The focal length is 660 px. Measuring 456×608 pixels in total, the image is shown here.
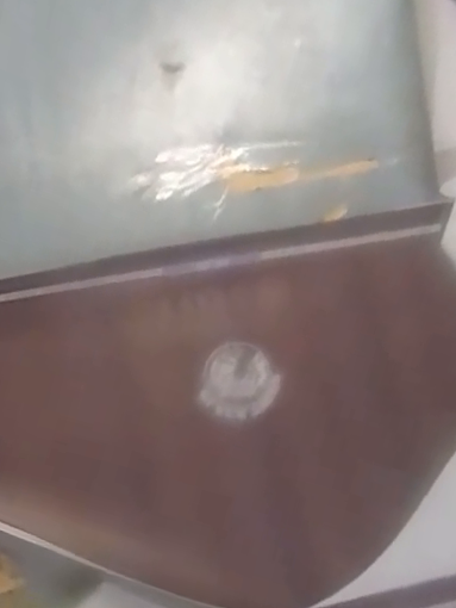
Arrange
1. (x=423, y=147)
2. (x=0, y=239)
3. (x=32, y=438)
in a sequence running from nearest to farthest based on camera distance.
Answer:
(x=32, y=438) → (x=0, y=239) → (x=423, y=147)

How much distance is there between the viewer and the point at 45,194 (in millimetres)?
630

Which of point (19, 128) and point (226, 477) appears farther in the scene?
point (19, 128)

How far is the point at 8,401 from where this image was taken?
0.541 metres

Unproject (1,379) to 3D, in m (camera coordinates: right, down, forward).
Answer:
(-0.189, 0.065, 0.546)

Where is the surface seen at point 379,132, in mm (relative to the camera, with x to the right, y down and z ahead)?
(148, -162, 684)

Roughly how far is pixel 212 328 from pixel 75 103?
0.275 m

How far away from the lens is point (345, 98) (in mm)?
702

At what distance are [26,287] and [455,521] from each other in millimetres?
463

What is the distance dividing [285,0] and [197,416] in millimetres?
448

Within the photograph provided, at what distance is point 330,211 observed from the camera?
0.645 metres

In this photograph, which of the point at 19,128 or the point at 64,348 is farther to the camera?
the point at 19,128

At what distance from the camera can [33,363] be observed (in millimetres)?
555

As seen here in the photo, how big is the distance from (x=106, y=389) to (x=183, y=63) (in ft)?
1.135

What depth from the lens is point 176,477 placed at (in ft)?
1.754

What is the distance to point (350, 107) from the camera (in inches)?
27.46

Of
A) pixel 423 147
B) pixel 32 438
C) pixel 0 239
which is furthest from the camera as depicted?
pixel 423 147

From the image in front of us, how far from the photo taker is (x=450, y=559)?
0.619 meters

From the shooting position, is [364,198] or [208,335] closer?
[208,335]

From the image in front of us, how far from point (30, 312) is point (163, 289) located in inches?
4.54

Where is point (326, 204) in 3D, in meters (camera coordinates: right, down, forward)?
(0.093, -0.090, 0.648)

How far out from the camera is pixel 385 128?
68.8 cm

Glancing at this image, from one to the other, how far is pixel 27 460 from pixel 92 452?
5.2cm
